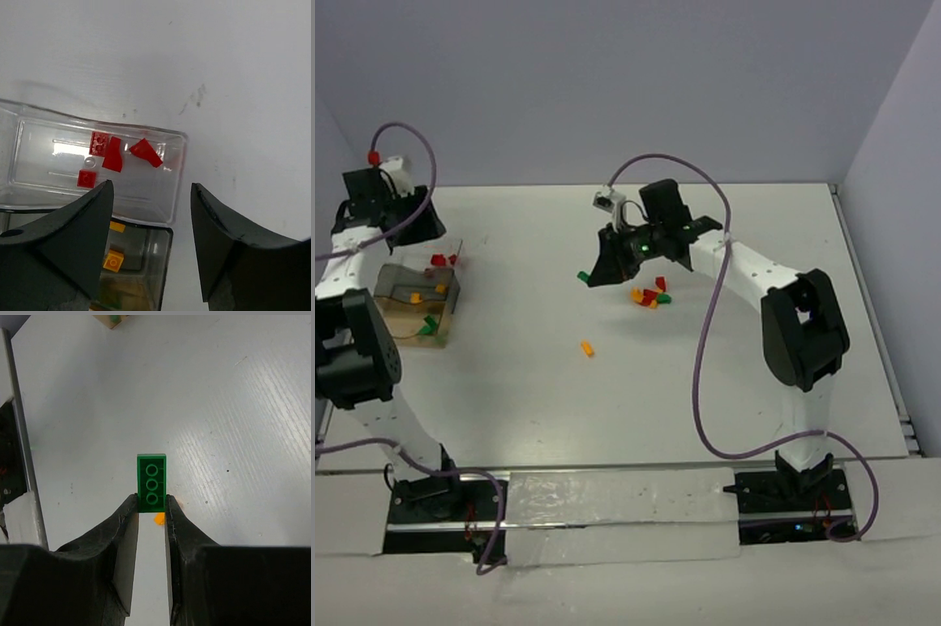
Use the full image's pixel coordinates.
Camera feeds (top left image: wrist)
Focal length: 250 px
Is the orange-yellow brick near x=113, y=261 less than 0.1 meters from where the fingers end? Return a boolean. false
